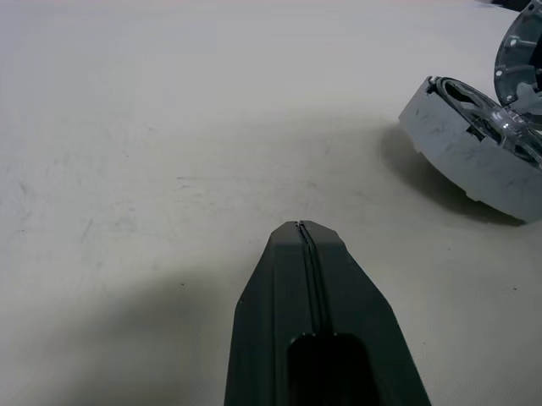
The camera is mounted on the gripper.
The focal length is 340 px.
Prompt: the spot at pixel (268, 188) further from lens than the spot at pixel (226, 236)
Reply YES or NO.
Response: YES

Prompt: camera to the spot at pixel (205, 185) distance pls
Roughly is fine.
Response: Approx. 0.17 m

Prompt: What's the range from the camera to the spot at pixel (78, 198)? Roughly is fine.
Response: Approx. 0.15 m

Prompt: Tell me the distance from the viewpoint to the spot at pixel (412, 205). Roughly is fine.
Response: Approx. 0.17 m

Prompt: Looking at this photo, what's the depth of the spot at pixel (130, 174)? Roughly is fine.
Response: Approx. 0.17 m

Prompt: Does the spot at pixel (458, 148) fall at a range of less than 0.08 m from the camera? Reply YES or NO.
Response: NO

